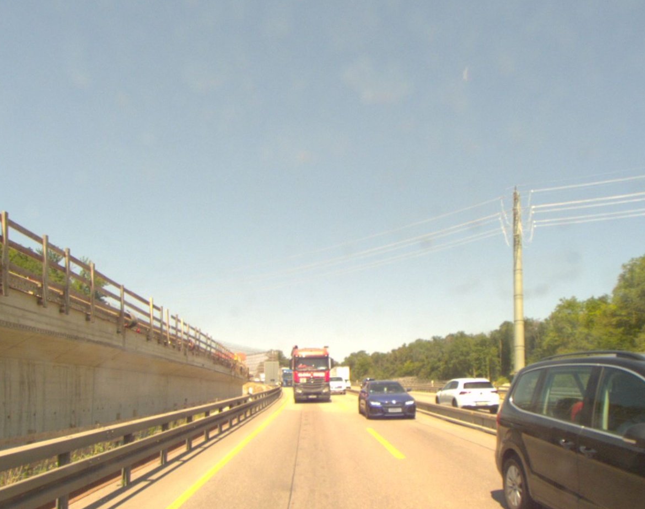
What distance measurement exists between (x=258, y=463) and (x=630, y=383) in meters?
7.26

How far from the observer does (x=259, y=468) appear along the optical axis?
8.93 metres

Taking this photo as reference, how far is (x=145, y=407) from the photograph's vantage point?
22.1 meters

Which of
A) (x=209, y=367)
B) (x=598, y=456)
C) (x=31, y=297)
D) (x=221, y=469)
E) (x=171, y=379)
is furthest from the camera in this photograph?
(x=209, y=367)

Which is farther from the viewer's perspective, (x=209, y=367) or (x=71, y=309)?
(x=209, y=367)

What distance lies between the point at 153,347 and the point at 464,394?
12.8m

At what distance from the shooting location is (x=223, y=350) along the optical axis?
130ft

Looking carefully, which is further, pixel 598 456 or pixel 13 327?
pixel 13 327

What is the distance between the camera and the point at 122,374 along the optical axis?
19468mm

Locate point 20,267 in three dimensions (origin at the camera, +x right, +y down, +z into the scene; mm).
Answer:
(-6521, 341, 10963)

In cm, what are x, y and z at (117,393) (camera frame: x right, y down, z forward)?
(-810, 536, 1880)

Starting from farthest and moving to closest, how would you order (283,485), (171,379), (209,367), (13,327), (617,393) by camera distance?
(209,367), (171,379), (13,327), (283,485), (617,393)

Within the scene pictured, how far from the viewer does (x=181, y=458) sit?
34.1 feet

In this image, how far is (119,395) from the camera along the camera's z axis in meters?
18.9

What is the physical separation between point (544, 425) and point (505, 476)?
3.70 ft

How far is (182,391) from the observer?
29.5 m

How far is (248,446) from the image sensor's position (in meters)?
12.1

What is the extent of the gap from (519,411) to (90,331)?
42.4 feet

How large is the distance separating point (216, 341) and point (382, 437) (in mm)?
24955

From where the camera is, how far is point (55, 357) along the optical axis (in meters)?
13.6

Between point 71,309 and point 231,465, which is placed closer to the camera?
point 231,465

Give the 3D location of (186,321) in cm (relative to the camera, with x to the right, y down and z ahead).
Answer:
(-694, 346, 2525)

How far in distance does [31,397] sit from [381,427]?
10361mm
